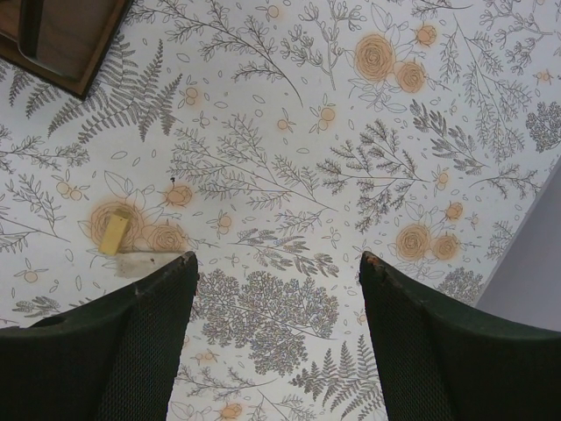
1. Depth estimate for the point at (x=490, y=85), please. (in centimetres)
Maybe 33.8 centimetres.
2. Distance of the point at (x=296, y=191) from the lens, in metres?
About 0.312 metres from the camera.
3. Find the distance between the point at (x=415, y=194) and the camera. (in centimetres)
Close to 34.2 centimetres.
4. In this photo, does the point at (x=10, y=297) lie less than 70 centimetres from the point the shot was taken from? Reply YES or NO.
YES.
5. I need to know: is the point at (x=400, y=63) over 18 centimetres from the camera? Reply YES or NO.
YES.
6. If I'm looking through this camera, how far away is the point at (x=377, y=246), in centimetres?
That's 34.3 centimetres.
